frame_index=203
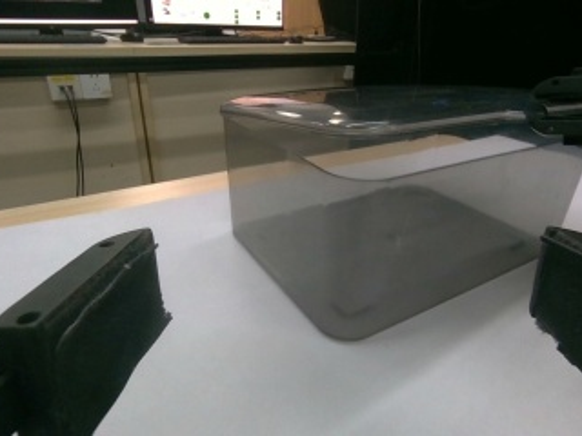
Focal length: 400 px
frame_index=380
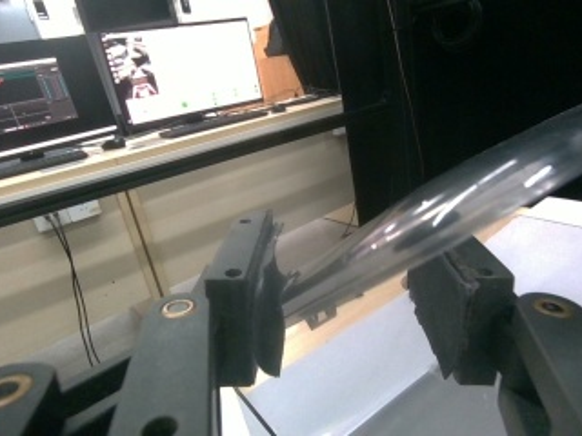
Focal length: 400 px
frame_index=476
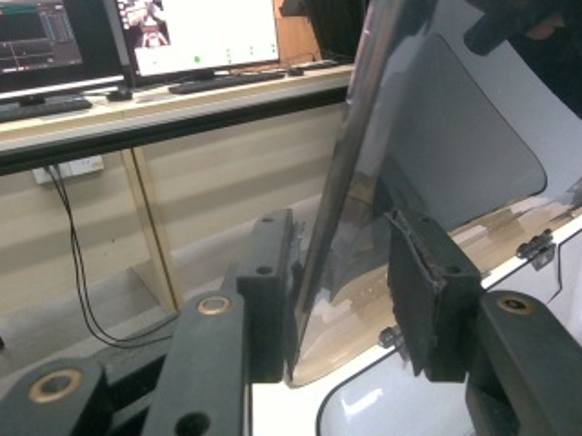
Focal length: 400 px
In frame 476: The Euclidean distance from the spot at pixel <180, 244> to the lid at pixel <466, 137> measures 1355 millimetres.
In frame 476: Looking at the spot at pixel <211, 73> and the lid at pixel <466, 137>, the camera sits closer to the lid at pixel <466, 137>.
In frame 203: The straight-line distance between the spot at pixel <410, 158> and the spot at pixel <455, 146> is 30 millimetres.
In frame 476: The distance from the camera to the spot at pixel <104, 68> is 1373 millimetres.
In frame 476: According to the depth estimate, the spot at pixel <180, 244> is 1399 millimetres from the camera.
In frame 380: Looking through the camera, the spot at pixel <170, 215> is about 1375 millimetres away.
